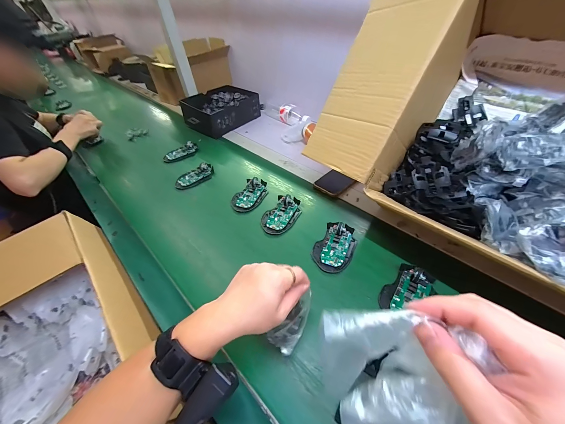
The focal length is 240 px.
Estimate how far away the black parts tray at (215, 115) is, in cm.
89.9
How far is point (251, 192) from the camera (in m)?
0.593
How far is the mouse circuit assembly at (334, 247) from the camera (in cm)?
47.4
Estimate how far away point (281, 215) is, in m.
0.534
